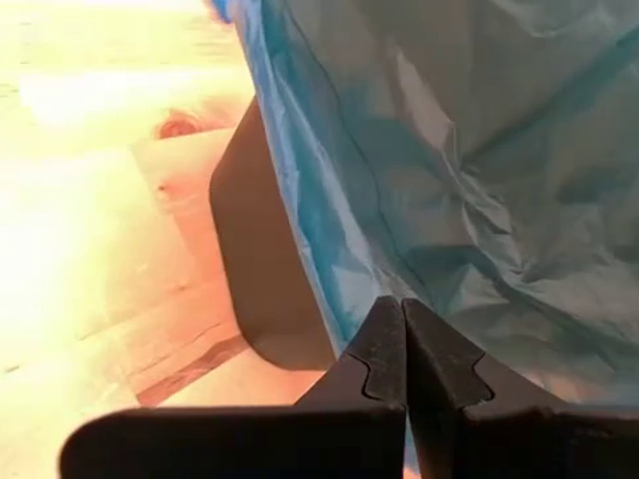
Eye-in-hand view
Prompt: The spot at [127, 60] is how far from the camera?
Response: Close to 270mm.

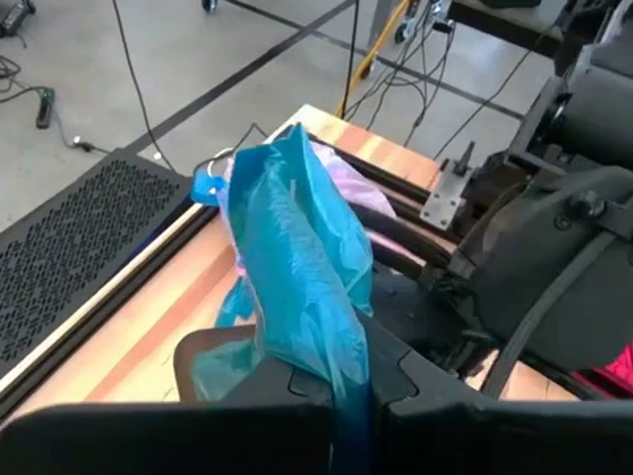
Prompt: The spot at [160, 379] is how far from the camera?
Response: Close to 512mm.

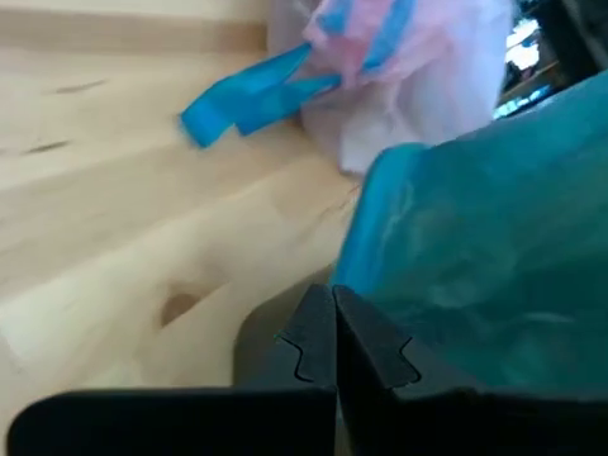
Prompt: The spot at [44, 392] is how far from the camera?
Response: Close to 155mm.

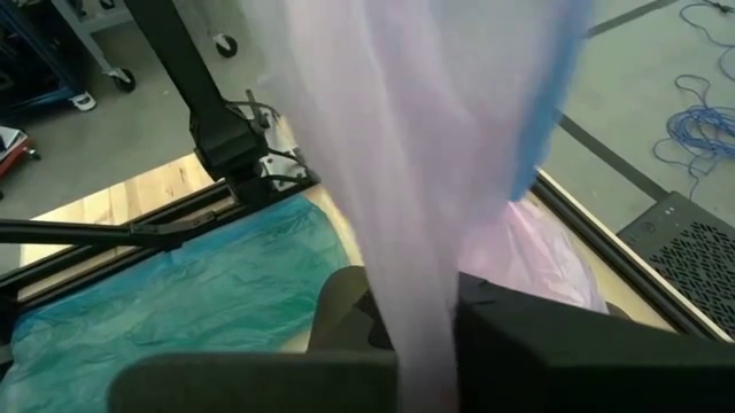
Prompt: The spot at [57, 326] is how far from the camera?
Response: Close to 483mm.

